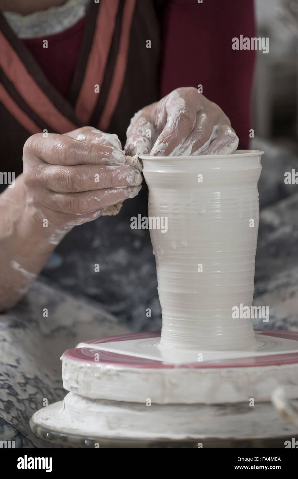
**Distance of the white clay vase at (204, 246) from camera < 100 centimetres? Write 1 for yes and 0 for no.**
1

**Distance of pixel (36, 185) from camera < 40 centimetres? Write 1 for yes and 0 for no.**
0

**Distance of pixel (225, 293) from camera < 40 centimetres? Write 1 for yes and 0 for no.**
0

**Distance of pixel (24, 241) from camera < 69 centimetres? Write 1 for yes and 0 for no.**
0

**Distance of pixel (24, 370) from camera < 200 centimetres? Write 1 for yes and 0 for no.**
1

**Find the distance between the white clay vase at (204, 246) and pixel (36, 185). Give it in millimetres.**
180

